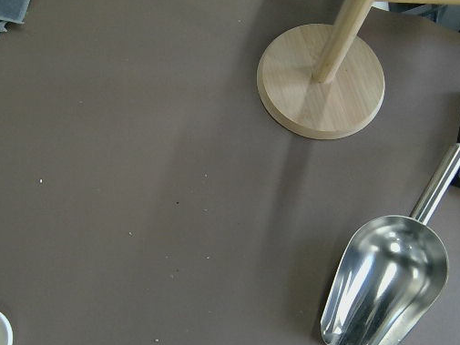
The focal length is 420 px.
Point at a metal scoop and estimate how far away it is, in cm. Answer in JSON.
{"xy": [387, 289], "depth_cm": 41.4}
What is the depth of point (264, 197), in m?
0.459
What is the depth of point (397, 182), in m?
0.469
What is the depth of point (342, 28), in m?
0.423
